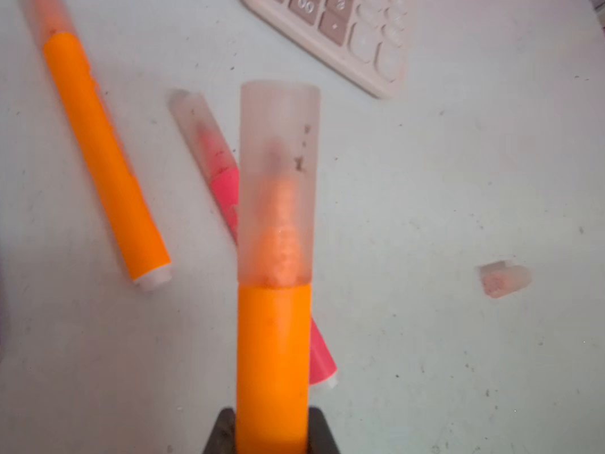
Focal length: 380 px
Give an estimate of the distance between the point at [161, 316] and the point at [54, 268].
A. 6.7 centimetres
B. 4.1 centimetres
B
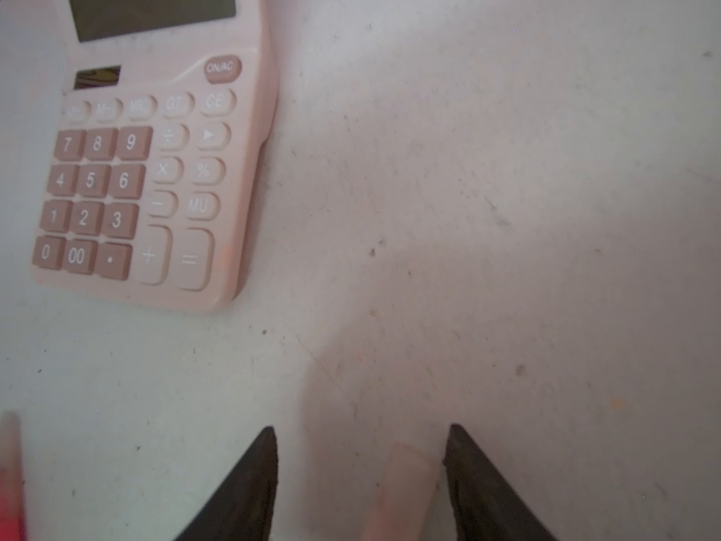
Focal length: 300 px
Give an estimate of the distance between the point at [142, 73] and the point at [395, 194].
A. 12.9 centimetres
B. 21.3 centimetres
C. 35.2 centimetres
A
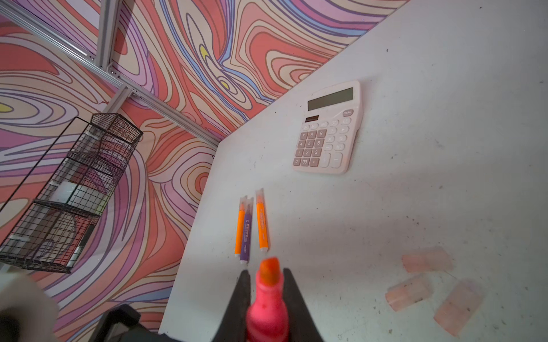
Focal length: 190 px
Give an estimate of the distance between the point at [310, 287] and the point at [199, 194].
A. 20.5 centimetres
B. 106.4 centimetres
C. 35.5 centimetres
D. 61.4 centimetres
D
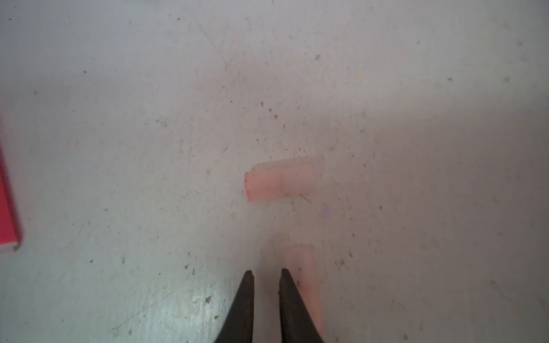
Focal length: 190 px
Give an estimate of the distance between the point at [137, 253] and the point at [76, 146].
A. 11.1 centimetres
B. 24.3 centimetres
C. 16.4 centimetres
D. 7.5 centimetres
D
